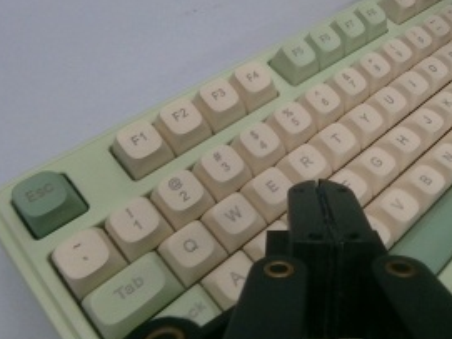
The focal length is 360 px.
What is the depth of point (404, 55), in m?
0.182
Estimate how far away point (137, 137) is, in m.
0.133
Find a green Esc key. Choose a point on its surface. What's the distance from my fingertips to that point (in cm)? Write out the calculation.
Where the fingertips would meet: pixel (309, 214), depth: about 11.4 cm
Green Esc key: pixel (47, 201), depth: about 11.7 cm
Forward = object depth - fingertip depth = 11.7 - 11.4 = 0.3 cm
Right of the fingertips: about -8.5 cm
Down from the fingertips: about -0.4 cm
Total distance = sqrt(forward^2 + right^2 + down^2) = sqrt(0.3^2 + (-8.5)^2 + (-0.4)^2) = 8.5 cm
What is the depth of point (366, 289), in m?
0.071
